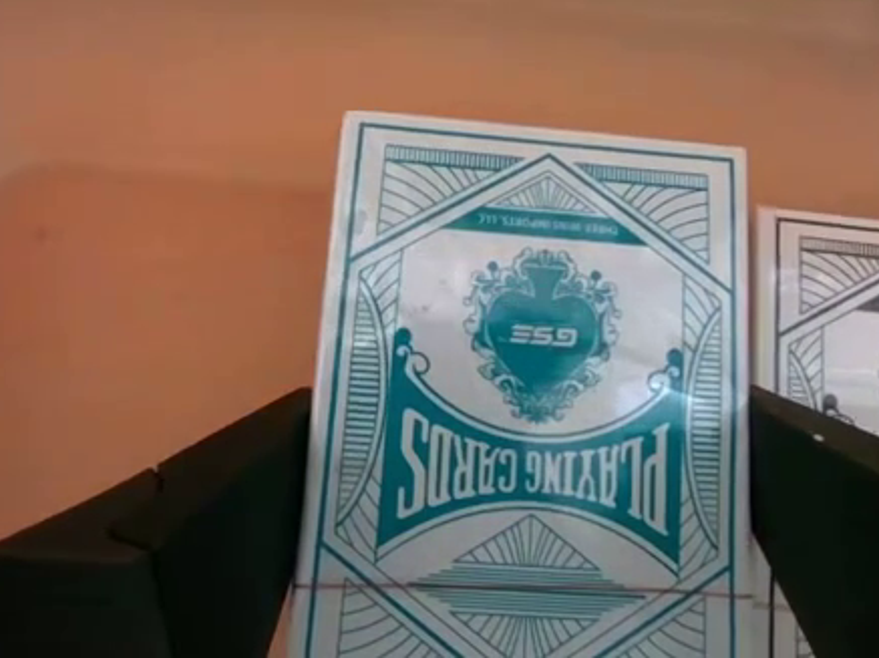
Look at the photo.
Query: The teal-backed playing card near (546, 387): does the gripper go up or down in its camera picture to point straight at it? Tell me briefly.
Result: Up from the camera's view.
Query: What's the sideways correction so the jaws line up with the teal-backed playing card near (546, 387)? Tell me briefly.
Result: About 0.2 cm to the right, I think.
